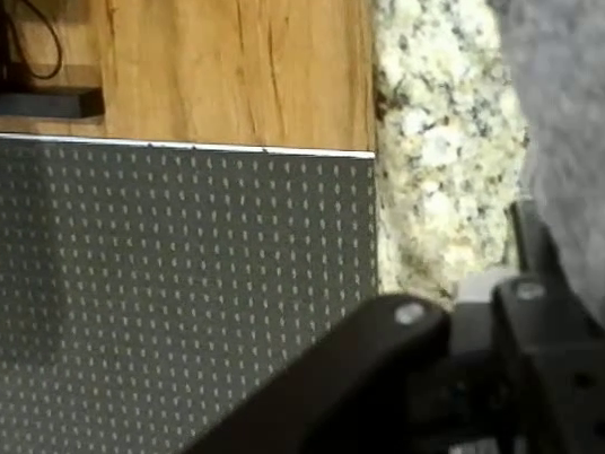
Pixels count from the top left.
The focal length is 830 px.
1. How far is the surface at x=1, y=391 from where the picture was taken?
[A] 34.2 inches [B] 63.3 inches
B
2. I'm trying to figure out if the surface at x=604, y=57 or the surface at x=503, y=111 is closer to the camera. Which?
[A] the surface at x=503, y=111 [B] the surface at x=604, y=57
B
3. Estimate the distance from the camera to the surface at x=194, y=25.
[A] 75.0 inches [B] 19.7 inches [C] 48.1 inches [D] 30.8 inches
C
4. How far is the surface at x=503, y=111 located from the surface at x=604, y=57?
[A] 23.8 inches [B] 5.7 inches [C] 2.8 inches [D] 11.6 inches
C
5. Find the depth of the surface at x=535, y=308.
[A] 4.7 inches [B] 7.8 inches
A
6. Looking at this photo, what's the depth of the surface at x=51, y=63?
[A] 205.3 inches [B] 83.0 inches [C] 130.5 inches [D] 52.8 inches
D
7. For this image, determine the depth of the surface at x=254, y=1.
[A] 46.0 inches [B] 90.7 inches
A
